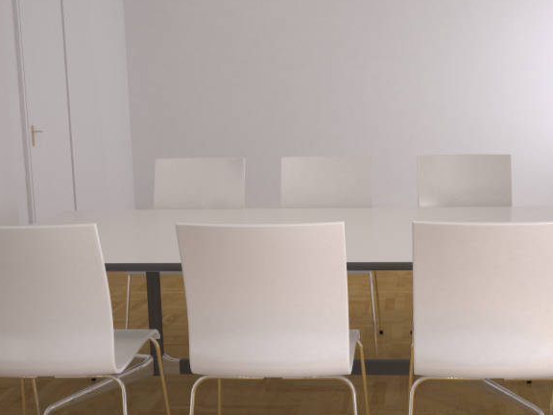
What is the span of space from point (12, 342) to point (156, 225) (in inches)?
44.9

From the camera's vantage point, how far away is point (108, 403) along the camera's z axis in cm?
363

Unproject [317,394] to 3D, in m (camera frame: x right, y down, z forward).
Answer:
(0.17, 0.79, 3.61)

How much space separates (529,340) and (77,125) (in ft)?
19.6

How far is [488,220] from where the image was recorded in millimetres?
3492

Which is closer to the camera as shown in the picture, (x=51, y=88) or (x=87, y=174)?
(x=51, y=88)

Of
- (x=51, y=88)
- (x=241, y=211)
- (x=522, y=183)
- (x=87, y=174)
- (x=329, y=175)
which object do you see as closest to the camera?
(x=241, y=211)

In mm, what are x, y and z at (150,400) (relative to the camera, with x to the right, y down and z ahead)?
(-525, 808, 3646)

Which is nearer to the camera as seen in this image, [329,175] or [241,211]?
[241,211]

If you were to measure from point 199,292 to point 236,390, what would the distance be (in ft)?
4.35

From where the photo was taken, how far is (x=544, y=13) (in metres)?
8.22

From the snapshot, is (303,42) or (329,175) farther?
(303,42)

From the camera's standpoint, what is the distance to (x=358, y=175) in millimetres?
4336

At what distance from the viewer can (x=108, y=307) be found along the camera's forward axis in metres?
2.57

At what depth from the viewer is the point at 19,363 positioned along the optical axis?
2.60 meters

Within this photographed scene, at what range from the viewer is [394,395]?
3.55 m

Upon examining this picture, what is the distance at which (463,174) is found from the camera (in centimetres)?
426

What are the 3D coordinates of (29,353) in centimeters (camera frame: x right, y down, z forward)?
(-72, 43, 260)

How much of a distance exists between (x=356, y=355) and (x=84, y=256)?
1.93 meters

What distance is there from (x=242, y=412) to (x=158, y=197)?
1.43 meters

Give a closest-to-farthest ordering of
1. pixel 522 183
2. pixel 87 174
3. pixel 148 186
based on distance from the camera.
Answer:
pixel 87 174
pixel 522 183
pixel 148 186

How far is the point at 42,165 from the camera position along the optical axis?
696 cm

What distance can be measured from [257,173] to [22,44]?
298 cm
